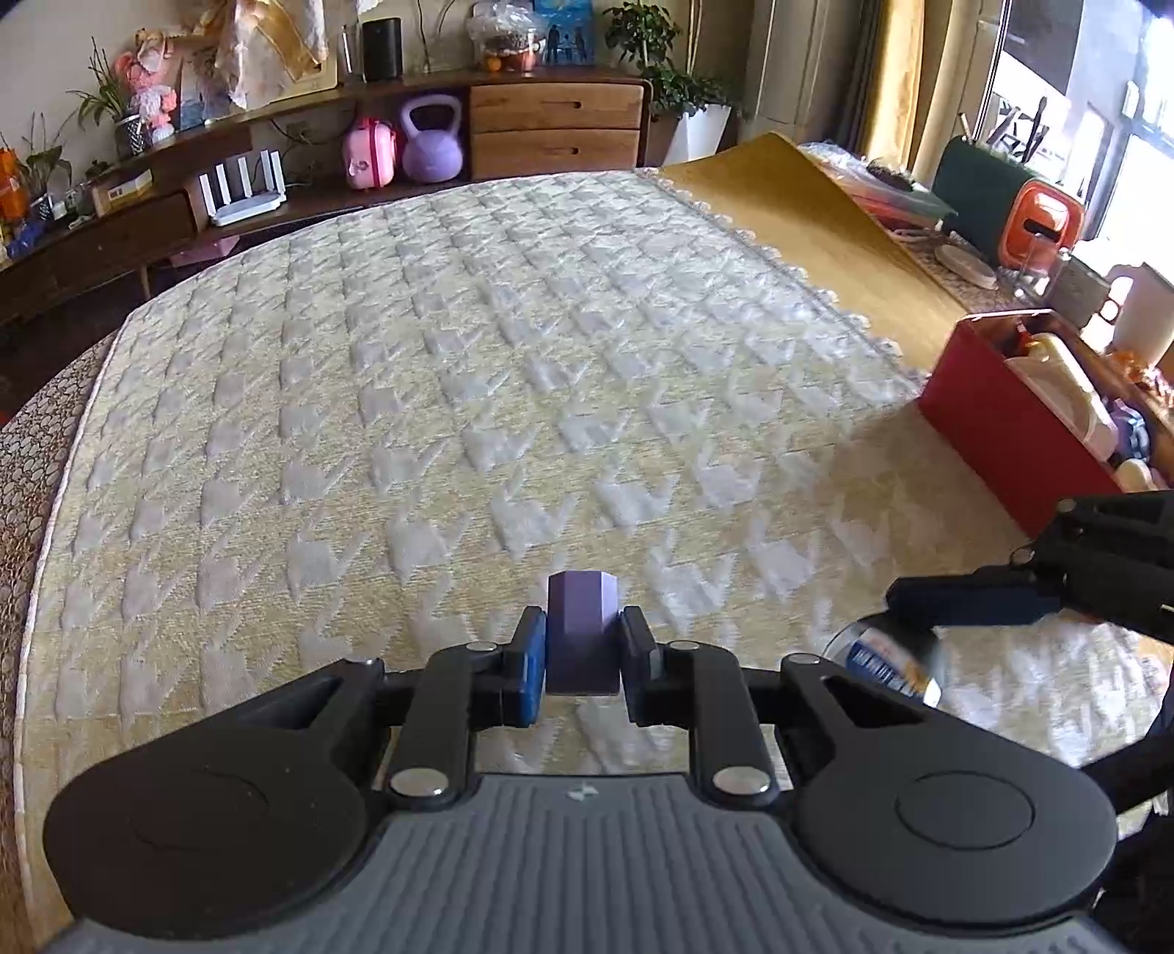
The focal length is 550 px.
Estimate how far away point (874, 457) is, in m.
0.25
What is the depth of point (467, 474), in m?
0.23
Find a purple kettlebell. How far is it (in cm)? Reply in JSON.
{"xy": [431, 144], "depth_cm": 126.2}
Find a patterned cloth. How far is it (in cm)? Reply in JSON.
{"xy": [470, 382], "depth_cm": 27.0}
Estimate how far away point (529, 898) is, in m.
0.04
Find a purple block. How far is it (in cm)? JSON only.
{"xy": [580, 635], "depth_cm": 14.4}
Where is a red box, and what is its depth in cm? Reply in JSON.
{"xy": [984, 434], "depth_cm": 24.0}
